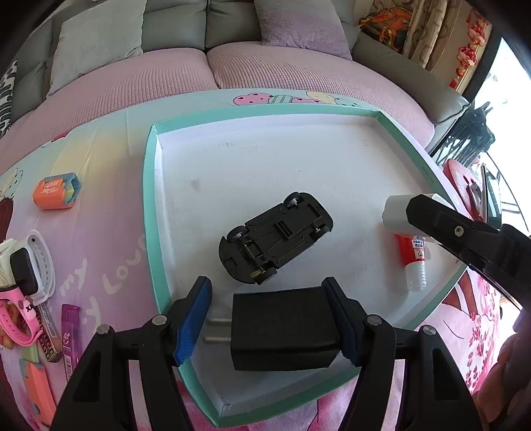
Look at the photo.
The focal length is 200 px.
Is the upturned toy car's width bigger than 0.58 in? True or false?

True.

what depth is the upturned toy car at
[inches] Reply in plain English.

The z-distance from the camera to the upturned toy car is 4.7 in.

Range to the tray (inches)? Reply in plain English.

Relative to the camera, the tray sits at a depth of 4.6 in.

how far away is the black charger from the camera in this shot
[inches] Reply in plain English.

Measured from the camera, the black charger is 3.5 in away.

